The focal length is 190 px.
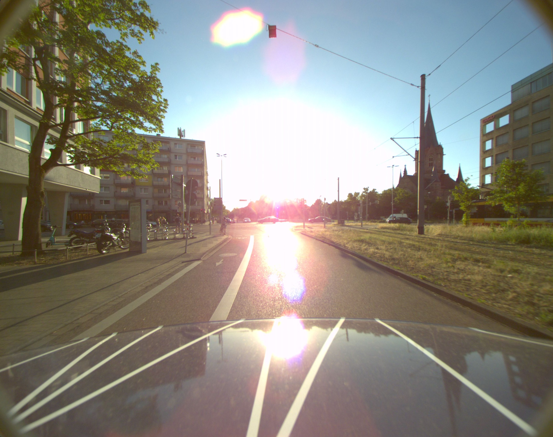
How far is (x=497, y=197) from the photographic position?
1207 cm

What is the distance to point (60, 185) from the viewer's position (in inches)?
558

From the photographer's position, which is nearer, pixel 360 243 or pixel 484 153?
pixel 360 243

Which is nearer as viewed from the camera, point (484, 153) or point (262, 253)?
point (262, 253)

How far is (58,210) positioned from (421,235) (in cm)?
3018

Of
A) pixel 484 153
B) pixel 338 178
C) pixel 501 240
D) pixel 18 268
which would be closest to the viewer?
pixel 18 268

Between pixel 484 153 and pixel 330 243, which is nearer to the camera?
pixel 330 243

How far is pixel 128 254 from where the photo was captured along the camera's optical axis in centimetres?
879

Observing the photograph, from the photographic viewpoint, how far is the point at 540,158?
31.8 m

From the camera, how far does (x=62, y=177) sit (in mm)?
14296

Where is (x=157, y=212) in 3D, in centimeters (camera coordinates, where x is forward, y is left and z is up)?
(4940, 3056, 211)

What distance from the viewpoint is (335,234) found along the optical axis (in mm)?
14978

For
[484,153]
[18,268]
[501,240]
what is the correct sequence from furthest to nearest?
1. [484,153]
2. [501,240]
3. [18,268]

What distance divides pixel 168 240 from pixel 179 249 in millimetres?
4879

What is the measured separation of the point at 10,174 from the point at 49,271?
977 cm

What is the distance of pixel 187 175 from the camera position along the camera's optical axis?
47.9m

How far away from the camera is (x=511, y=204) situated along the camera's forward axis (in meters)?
11.4

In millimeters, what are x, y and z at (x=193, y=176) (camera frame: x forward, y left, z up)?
(48252, 20906, 10951)

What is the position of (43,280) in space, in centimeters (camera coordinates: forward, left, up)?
(526, 634, -161)

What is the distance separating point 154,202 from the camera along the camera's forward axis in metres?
46.4

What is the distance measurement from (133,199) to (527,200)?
2309 inches

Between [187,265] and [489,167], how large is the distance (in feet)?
190

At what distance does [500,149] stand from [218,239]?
55.2 metres
